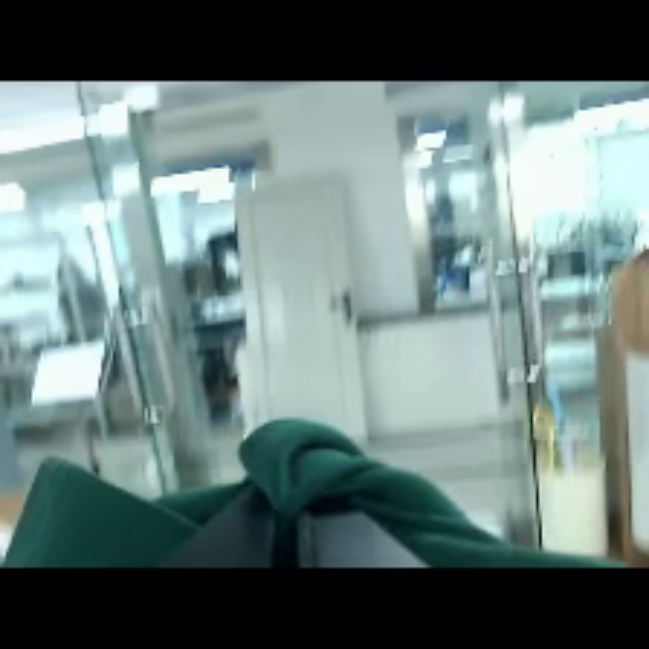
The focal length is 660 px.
Are the camera and the surface at (143, 212) separated by more than 3 m?
Answer: No
Range to the surface at (537, 163), in m? Leave out the unit.
Answer: 1.57
How far does the camera sit from the surface at (488, 340), in m? Leave out the unit.
Answer: 1.63
